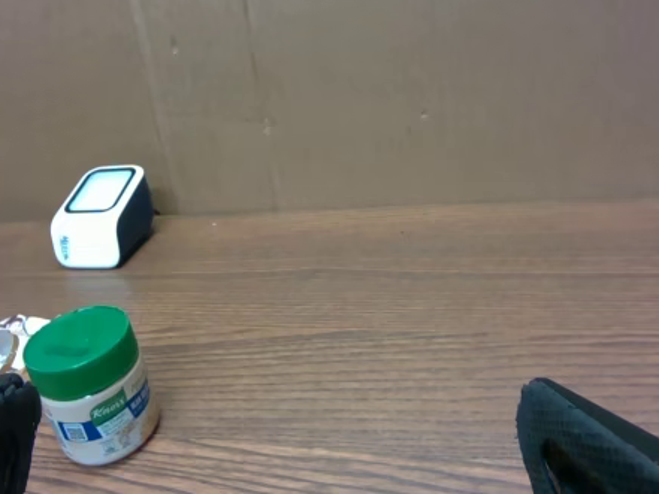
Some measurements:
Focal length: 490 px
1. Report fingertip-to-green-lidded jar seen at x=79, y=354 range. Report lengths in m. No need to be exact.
It's 0.24 meters.
